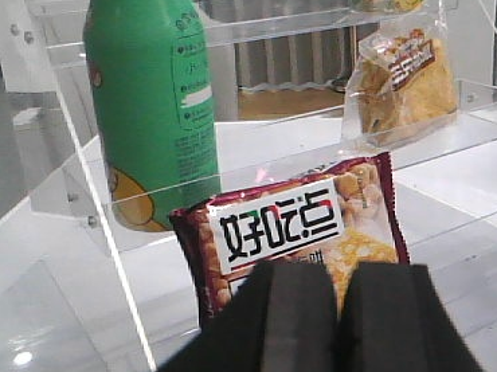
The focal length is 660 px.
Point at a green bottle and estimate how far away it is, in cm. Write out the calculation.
Position in the image: (145, 47)
Endpoints: (86, 54), (203, 36)
Size in the image = sqrt((203 - 86)**2 + (54 - 36)**2) = 118 px
Real size ~ 6.3 cm
Depth = focal length * real size / size in the image = 660 * 6.3 / 118 = 35.2 cm
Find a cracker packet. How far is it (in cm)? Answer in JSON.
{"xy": [331, 216], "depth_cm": 38.6}
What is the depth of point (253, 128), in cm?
92.2
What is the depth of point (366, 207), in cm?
40.1
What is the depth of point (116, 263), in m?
0.341
